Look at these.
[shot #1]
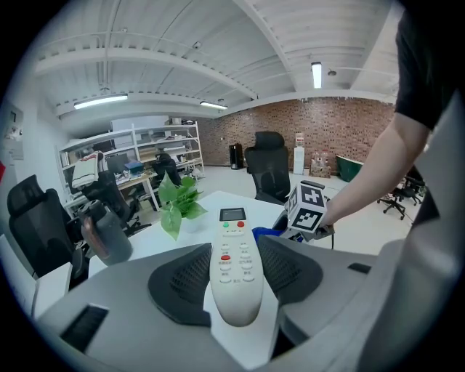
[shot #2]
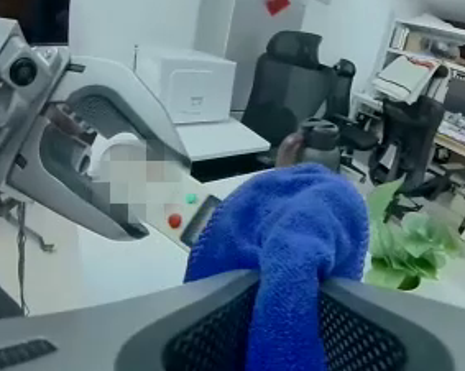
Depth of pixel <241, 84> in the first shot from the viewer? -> Close to 251.3 cm.
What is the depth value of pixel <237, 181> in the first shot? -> Close to 309.9 cm.
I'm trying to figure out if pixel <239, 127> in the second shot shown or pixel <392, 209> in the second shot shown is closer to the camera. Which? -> Pixel <239, 127> in the second shot shown, it seems.
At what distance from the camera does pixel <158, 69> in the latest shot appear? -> Looks like 80.2 cm.
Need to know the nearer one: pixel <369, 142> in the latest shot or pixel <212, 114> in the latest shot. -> Going with pixel <212, 114> in the latest shot.
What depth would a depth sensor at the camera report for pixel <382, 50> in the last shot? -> Close to 239.8 cm.
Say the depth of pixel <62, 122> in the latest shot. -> Its depth is about 15.9 cm.
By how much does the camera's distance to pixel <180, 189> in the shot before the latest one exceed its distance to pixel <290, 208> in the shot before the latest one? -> Depth difference is 10.1 cm.
